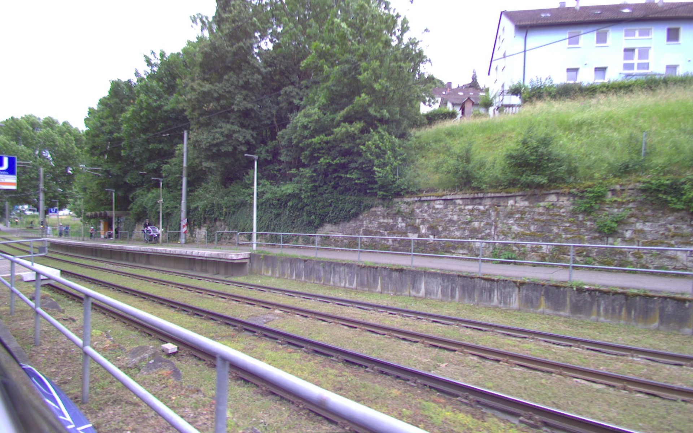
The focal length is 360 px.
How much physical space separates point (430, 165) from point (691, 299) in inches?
323

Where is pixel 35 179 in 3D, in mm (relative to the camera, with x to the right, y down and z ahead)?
(-53663, -6132, 63171)

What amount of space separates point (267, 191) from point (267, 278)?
7.03 meters

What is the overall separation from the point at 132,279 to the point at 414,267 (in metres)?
13.3

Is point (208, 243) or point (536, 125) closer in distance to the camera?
point (536, 125)

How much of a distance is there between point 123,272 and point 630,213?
71.0 ft

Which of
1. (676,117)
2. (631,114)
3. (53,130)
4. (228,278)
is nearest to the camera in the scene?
(676,117)

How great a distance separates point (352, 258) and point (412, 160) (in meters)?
6.18

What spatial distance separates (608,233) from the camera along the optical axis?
9.74 m

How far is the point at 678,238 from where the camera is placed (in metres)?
8.80

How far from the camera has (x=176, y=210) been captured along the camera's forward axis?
2703 centimetres

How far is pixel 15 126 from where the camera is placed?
2571 inches

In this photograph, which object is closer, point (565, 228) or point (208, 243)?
point (565, 228)

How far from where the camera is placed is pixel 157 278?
16492mm

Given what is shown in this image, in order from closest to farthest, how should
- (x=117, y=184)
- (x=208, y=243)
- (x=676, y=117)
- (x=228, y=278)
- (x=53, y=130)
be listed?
(x=676, y=117), (x=228, y=278), (x=208, y=243), (x=117, y=184), (x=53, y=130)

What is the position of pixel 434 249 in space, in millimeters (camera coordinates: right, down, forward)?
(3391, 1195, 13037)

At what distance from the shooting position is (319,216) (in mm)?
16780

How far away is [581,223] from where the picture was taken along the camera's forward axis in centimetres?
1016

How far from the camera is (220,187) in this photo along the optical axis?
22476 millimetres

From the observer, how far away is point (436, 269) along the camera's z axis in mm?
10033

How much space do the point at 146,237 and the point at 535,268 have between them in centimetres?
2546

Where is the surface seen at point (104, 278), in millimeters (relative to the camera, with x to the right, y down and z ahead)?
(-11047, 2883, 16786)

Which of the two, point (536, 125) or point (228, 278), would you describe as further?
point (228, 278)
